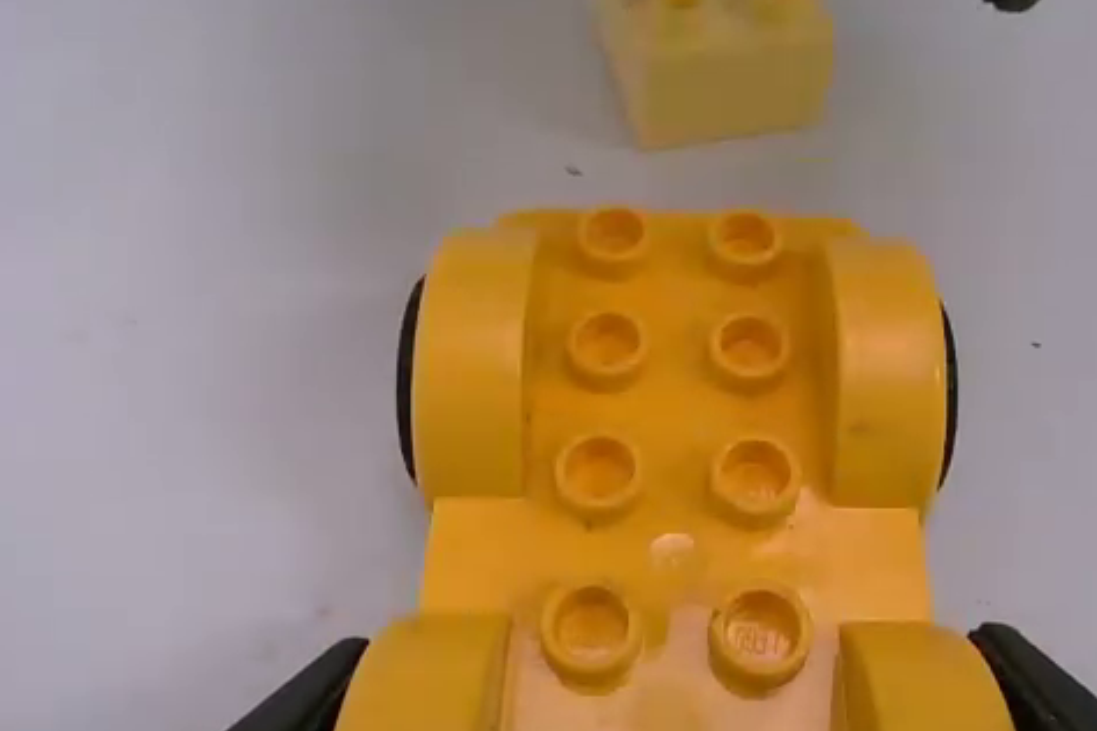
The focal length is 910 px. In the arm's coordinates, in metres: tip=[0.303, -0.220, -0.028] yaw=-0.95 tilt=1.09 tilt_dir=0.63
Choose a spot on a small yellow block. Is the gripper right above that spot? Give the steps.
Small yellow block: pixel (717, 49)
Where the gripper would land: (671, 685)
Gap right in the image ≈ 0.008 m
Gap up in the image ≈ 0.090 m
Image right, in the arm's axes = (cos(yaw), sin(yaw)) = (cos(-0.95), sin(-0.95)) = (0.582, -0.813)
Image up, in the arm's axes = (-sin(yaw), cos(yaw)) = (0.813, 0.582)
Move = gap right × image right + gap up × image up = 0.008 × (0.582, -0.813) + 0.090 × (0.813, 0.582) = (0.078, 0.046) m
Goal = tip + move = (0.303, -0.220) + (0.078, 0.046) = (0.381, -0.174) m
Length of the move = √(0.078² + 0.046²) = 0.091 m
Lined up (within 0.02 m)? 0.091 ≥ 0.02, so no
